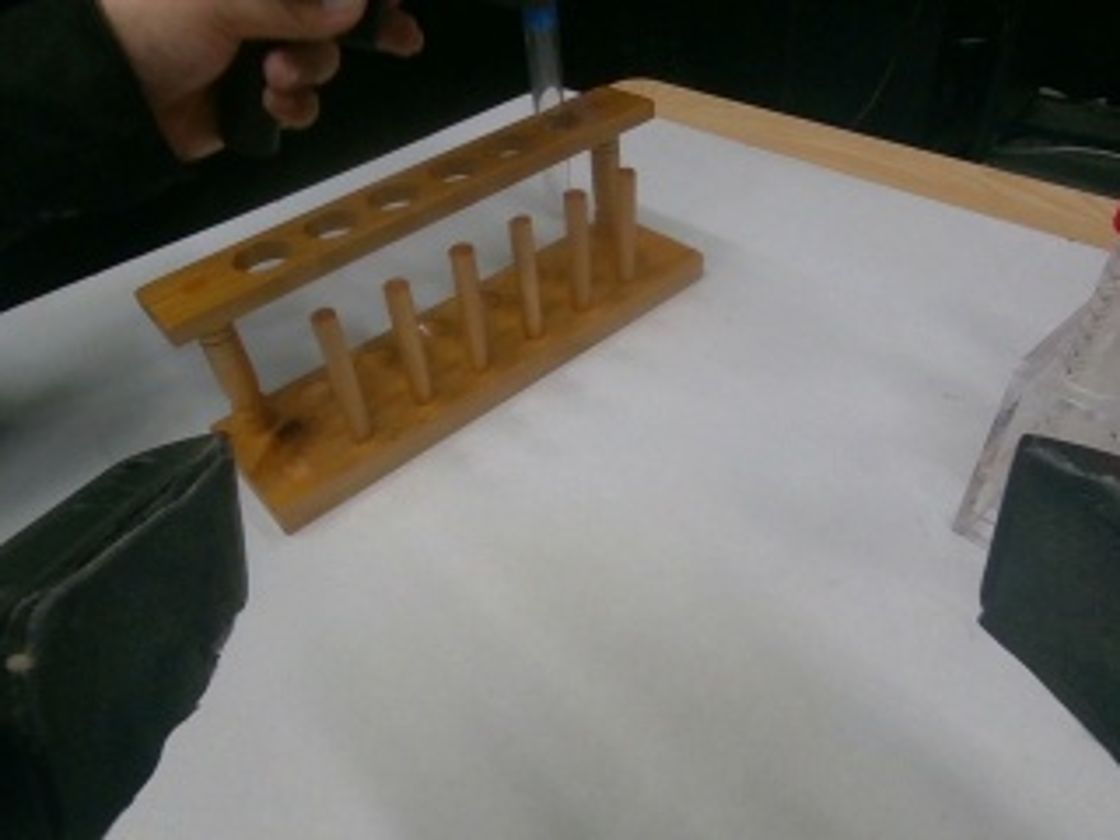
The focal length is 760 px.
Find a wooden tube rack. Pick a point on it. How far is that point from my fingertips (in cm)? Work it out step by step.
Where the fingertips would meet: pixel (594, 463), depth ≈ 11.2 cm
Wooden tube rack: pixel (327, 432), depth ≈ 31.2 cm
Ahead = object depth - fingertip depth = 31.2 - 11.2 = 20.0 cm
Right of the fingertips ≈ -9.4 cm
Down from the fingertips ≈ -0.1 cm
Straight-line distance = sqrt(ahead^2 + right^2 + down^2) = sqrt(20.0^2 + (-9.4)^2 + (-0.1)^2) = 22.1 cm
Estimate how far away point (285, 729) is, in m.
0.234
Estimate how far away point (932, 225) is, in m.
0.406
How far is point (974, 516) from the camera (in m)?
0.253
